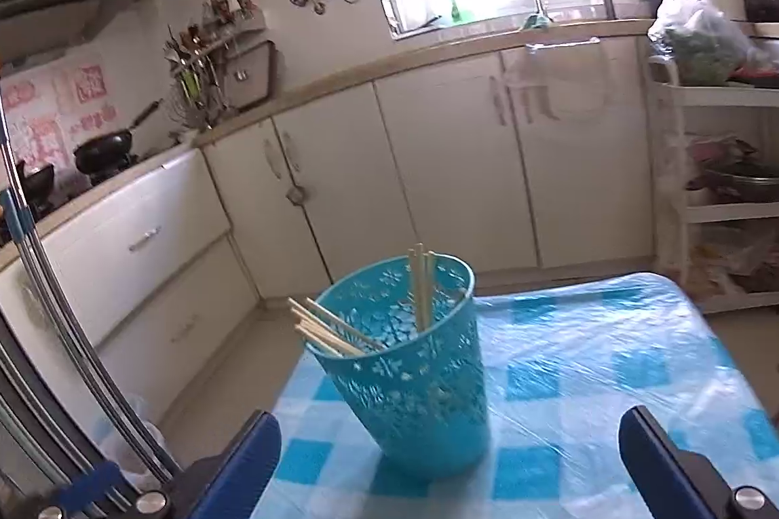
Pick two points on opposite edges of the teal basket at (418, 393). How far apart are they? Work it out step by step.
Physical size ~ 18.2 cm
Edges: (385, 260), (407, 471)
Apparent size = sqrt((407 - 385)**2 + (471 - 260)**2) = 212 px
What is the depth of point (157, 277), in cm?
107.0
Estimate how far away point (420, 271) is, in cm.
33.9
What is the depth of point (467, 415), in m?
0.32
